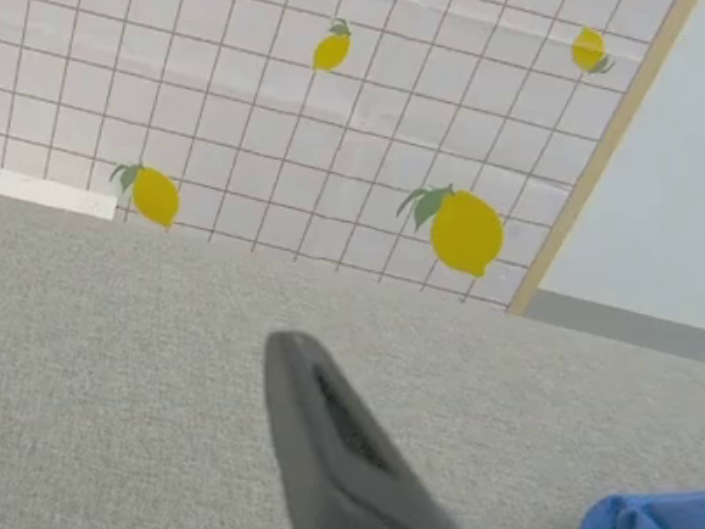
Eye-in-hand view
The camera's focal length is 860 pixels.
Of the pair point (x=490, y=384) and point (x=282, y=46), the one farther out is point (x=282, y=46).
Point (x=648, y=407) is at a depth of 17.2 inches.
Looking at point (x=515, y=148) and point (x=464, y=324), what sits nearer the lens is point (x=464, y=324).
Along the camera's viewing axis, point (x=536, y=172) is 39.0 inches out.
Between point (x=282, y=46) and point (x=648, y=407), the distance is 22.2 inches.
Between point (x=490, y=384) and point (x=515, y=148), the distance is 23.9 inches.
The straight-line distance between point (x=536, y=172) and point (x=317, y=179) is 8.6 inches.
